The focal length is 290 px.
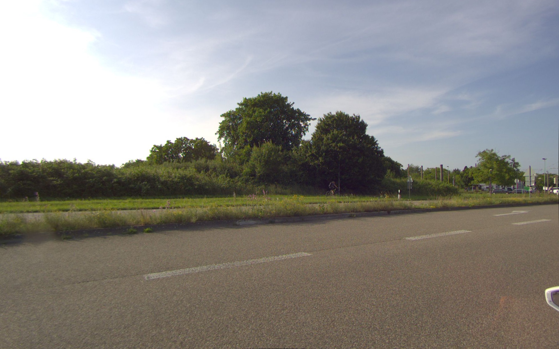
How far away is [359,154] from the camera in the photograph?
1382 inches

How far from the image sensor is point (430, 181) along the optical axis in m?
49.5

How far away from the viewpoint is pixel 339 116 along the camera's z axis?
1451 inches

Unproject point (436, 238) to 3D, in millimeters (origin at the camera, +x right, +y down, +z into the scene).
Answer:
(3792, 1468, 7016)

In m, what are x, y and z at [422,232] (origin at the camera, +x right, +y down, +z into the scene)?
(3.82, 1.45, 7.78)

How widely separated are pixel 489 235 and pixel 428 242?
223 cm

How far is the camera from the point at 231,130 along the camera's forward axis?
46188 millimetres

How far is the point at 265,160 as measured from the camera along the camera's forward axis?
35.5m

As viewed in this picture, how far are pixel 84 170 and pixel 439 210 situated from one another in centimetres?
2664

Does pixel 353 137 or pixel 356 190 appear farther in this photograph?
pixel 356 190

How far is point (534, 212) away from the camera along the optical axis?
13121 millimetres

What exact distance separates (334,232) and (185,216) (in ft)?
14.5

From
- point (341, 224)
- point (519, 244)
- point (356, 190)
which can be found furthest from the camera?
point (356, 190)

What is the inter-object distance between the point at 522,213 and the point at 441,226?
6.96m

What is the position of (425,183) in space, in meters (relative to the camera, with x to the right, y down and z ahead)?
(24.10, 1.15, 47.95)

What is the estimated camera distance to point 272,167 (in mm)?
35876

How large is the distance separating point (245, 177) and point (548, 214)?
86.6 feet

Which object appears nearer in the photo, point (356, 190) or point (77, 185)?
point (77, 185)

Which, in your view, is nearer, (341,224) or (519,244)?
(519,244)

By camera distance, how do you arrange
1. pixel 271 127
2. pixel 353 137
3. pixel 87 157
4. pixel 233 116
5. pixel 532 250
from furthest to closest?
pixel 233 116 → pixel 271 127 → pixel 353 137 → pixel 87 157 → pixel 532 250

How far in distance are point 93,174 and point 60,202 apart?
6.78 m

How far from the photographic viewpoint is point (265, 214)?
971 cm

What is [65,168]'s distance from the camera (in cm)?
2304
